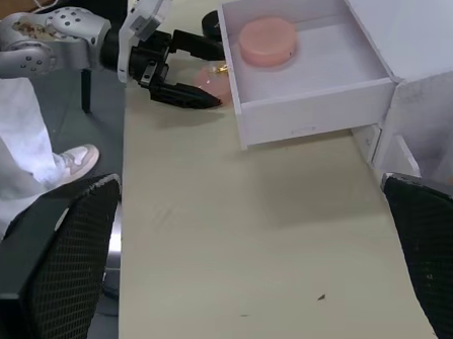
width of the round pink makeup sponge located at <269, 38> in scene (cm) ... 5.2
